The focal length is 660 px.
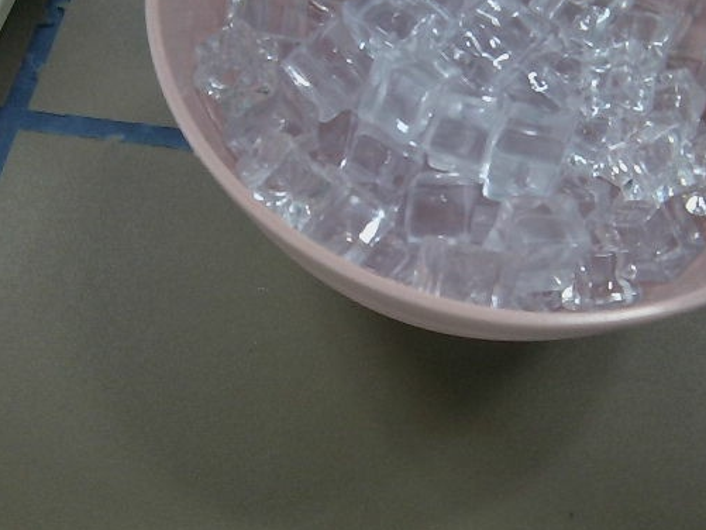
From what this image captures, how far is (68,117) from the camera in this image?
27.5 centimetres

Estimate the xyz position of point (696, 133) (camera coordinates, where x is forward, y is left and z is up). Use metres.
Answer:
(0.211, -0.114, 0.044)

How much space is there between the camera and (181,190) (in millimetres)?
263

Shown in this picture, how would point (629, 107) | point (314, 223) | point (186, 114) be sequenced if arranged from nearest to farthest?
point (186, 114) < point (314, 223) < point (629, 107)

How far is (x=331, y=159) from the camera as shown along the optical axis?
8.04 inches

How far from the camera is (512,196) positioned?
0.197 metres

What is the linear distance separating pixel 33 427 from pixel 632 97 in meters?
0.230

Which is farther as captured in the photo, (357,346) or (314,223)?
(357,346)

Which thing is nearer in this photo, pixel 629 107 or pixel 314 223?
pixel 314 223

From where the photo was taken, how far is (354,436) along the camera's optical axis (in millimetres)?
228

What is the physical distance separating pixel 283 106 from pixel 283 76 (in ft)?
0.036

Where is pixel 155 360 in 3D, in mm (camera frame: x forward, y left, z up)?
(238, 70, -34)

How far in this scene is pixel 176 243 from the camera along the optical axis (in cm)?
25.5

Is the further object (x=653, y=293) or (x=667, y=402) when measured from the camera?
(x=667, y=402)

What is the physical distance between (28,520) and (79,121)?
0.502 ft

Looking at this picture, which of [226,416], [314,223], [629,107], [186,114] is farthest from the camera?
[226,416]

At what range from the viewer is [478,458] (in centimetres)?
22.6

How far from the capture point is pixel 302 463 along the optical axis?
0.737ft

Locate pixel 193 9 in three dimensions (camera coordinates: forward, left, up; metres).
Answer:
(0.200, 0.048, 0.077)

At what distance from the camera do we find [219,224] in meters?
0.258

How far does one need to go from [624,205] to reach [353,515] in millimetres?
133

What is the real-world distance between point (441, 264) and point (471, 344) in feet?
0.215

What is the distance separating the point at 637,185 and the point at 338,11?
0.378ft
